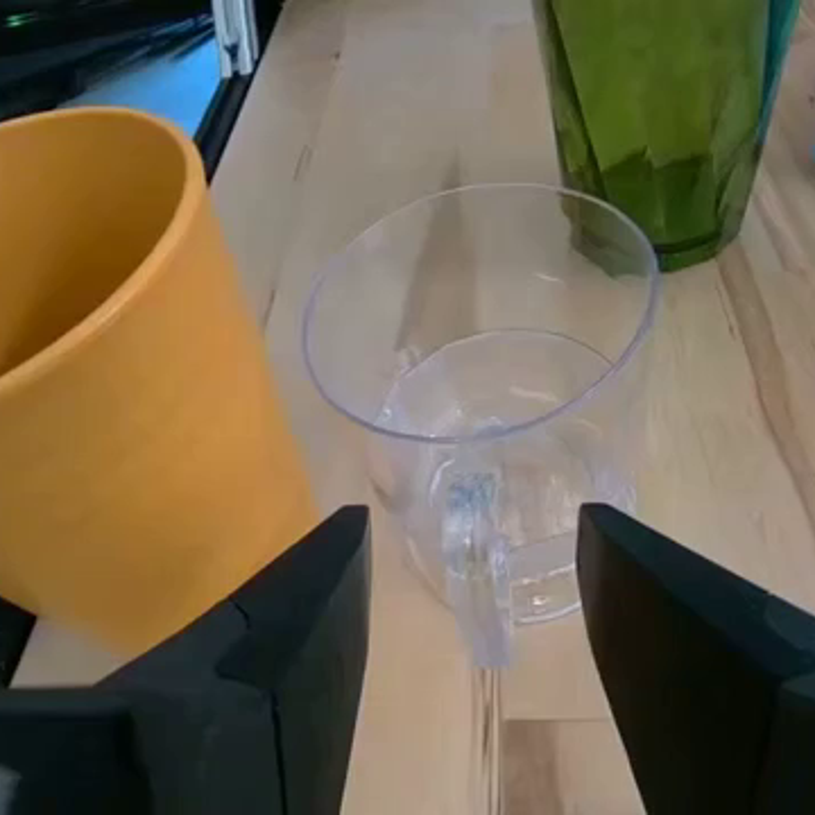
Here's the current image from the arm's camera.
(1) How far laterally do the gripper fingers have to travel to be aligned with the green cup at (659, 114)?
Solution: 62 millimetres right, more or less.
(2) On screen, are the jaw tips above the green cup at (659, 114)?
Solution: No.
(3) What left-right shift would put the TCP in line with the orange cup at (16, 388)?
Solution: It's 63 millimetres left.
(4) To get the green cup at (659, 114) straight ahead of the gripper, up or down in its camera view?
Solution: It's up.
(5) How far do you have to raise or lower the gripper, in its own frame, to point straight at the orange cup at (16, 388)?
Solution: A correction of 25 millimetres up.
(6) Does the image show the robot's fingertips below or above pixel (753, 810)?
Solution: The robot's fingertips appear above pixel (753, 810) in the image.
